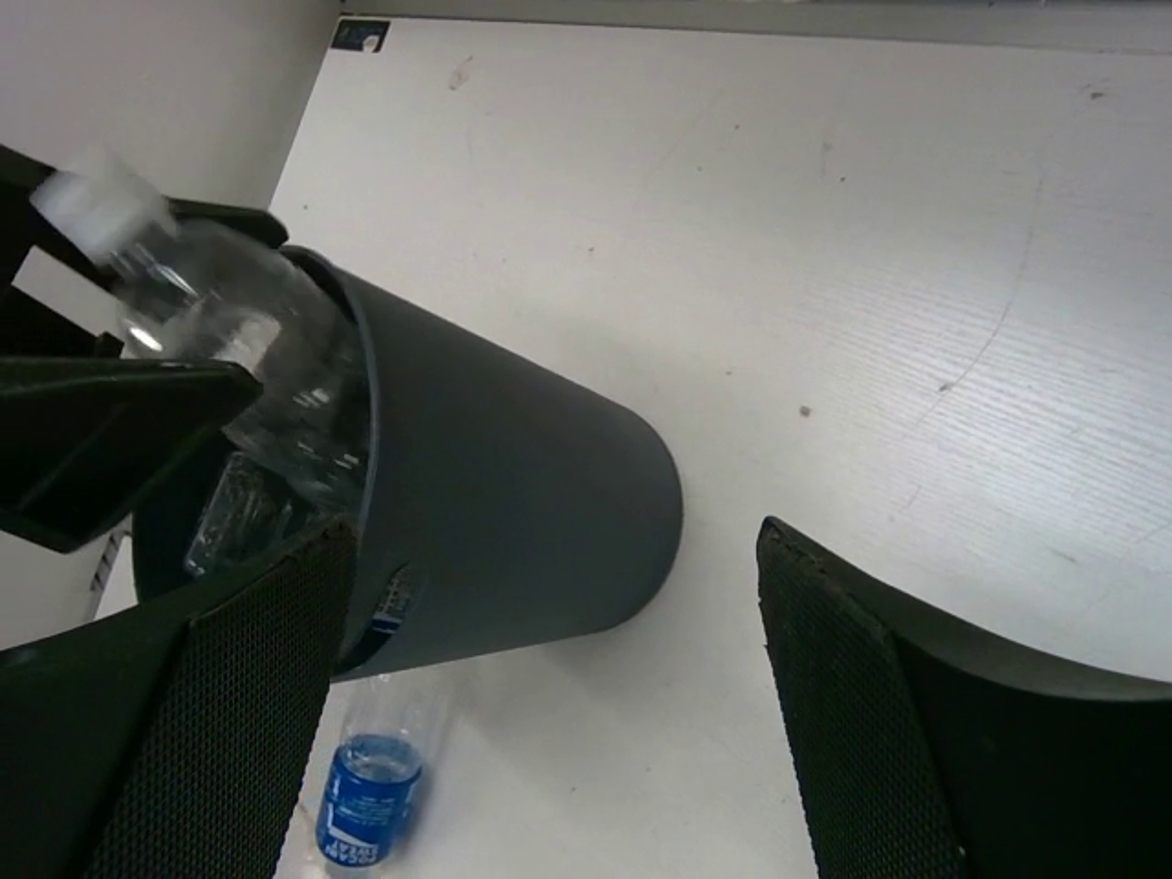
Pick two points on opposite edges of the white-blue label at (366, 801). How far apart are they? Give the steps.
Physical size ≈ 6.2 cm
Opposite edges: (326, 790), (409, 813)
Size in the image = √((409 − 326)² + (813 − 790)²) = 86 px
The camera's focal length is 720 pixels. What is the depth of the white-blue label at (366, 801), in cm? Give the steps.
Depth = focal length × physical size ÷ size in the image = 720 × 6.2 ÷ 86 = 51.9 cm
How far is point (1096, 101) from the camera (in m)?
0.346
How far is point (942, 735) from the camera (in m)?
0.071
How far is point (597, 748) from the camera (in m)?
0.457
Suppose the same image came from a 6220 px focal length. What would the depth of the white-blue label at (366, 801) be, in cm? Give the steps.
Depth = focal length × physical size ÷ size in the image = 6220 × 6.2 ÷ 86 = 448.4 cm
